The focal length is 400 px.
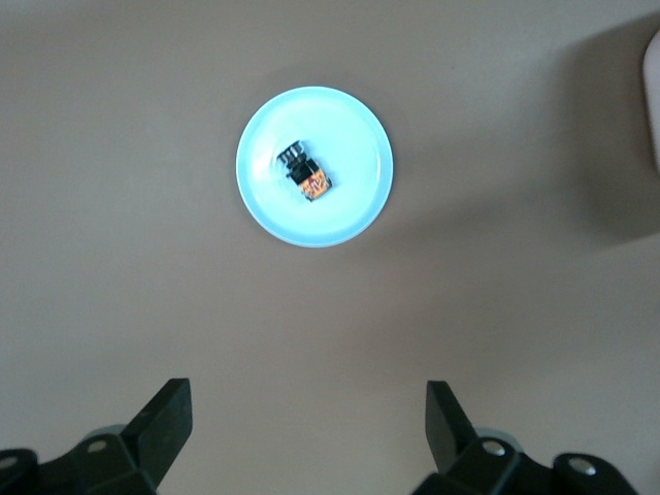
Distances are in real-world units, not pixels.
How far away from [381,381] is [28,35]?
60.3 centimetres

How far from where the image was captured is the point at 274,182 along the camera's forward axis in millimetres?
486

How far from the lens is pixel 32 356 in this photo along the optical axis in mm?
539

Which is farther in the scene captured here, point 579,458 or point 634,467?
point 634,467

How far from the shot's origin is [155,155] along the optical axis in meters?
0.48

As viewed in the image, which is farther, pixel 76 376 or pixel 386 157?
pixel 76 376

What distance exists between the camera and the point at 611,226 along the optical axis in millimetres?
509

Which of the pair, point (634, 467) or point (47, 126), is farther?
point (634, 467)

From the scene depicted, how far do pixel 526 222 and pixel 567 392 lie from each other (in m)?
0.26

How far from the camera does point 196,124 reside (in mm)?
478

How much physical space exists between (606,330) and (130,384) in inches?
25.90

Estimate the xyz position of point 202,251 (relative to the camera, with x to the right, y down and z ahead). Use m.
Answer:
(-0.167, -0.001, 0.511)

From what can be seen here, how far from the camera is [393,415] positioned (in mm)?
563

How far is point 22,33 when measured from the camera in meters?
0.46

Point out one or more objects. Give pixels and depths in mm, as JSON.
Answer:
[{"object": "orange switch", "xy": [306, 175], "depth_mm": 459}, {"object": "blue plate", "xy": [351, 135], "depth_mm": 475}]

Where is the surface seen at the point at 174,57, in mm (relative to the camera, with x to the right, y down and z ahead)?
(-185, -227, 462)

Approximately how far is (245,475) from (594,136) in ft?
2.15

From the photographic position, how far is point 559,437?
1.881 feet
